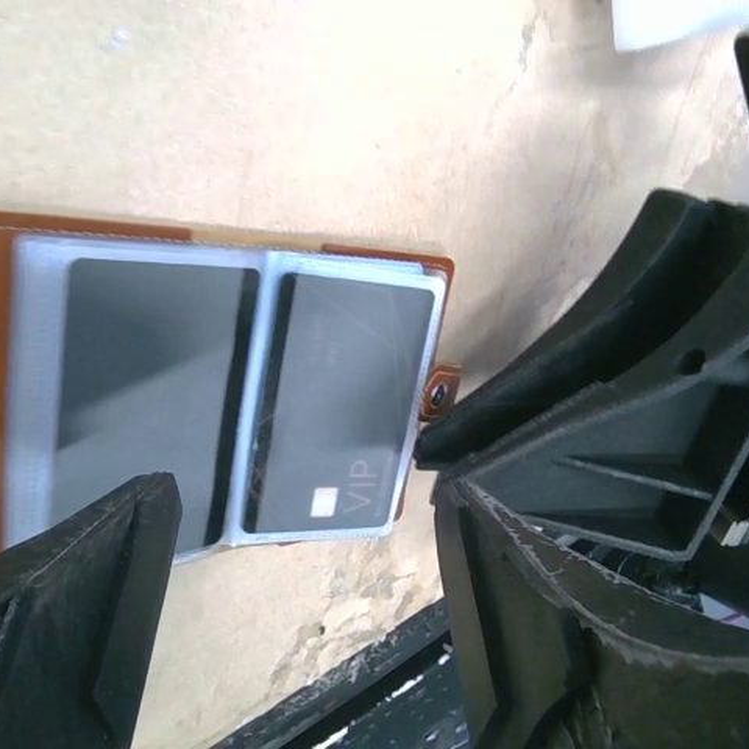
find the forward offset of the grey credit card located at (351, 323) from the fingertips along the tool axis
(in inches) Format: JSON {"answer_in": 2.8}
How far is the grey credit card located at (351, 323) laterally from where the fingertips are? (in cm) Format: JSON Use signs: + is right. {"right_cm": 1.1}
